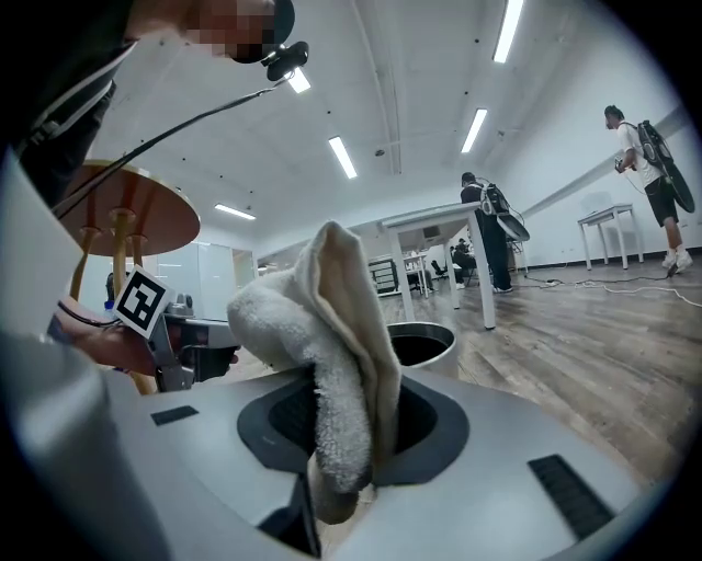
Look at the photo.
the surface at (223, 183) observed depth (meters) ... 3.3
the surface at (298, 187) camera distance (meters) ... 4.5
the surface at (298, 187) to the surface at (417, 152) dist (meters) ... 3.5
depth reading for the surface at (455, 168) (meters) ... 3.7
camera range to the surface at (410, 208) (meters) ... 4.2
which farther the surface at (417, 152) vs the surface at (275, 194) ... surface at (275, 194)
